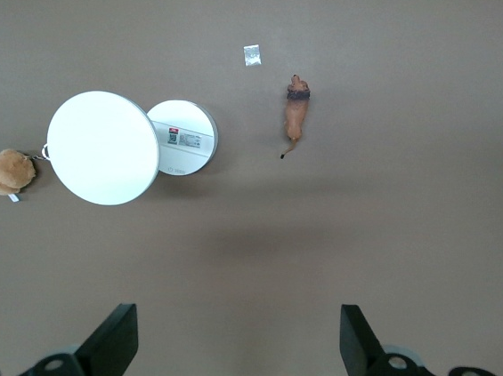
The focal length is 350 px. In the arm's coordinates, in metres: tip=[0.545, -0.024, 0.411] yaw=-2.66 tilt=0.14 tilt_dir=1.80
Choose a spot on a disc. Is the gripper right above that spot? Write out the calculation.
Disc: pixel (102, 148)
Spot straight below the gripper: (264, 163)
Offset right in the picture ≈ -0.156 m
Offset up in the picture ≈ 0.057 m
Picture right, in the arm's axes = (cos(yaw), sin(yaw)) = (cos(-2.66), sin(-2.66)) = (-0.886, -0.463)
Picture up, in the arm's axes = (-sin(yaw), cos(yaw)) = (0.463, -0.886)
Move = offset right · picture right + offset up · picture up = -0.156 · (-0.886, -0.463) + 0.057 · (0.463, -0.886) = (0.165, 0.022) m
Target = tip + move = (0.545, -0.024) + (0.165, 0.022) = (0.710, -0.002) m
Distance to move = √(0.165² + 0.022²) = 0.166 m
Lined up (within 0.02 m)? 0.166 ≥ 0.02, so no
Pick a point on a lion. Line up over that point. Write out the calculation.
Lion: pixel (295, 115)
Spot straight below the gripper: (264, 163)
Offset right in the picture ≈ 0.049 m
Offset up in the picture ≈ 0.081 m
Picture right, in the arm's axes = (cos(yaw), sin(yaw)) = (cos(-2.66), sin(-2.66)) = (-0.886, -0.463)
Picture up, in the arm's axes = (-sin(yaw), cos(yaw)) = (0.463, -0.886)
Move = offset right · picture right + offset up · picture up = 0.049 · (-0.886, -0.463) + 0.081 · (0.463, -0.886) = (-0.006, -0.094) m
Target = tip + move = (0.545, -0.024) + (-0.006, -0.094) = (0.539, -0.118) m
Distance to move = √((-0.006)² + (-0.094)²) = 0.094 m
Lined up before moving (within 0.02 m)? 0.094 ≥ 0.02, so no
